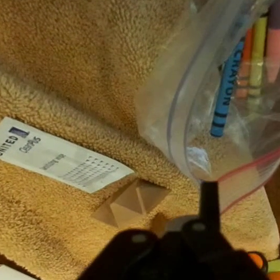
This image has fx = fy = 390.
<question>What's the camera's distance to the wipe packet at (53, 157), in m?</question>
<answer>0.249 metres</answer>
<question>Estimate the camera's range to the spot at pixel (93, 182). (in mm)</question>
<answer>276 millimetres</answer>
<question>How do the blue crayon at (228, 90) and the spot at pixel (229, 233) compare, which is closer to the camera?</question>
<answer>the blue crayon at (228, 90)</answer>
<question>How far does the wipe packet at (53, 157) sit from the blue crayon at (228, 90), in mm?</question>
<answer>114 millimetres</answer>
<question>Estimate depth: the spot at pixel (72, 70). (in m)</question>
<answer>0.229 metres</answer>
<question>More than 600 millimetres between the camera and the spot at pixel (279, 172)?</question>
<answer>no</answer>
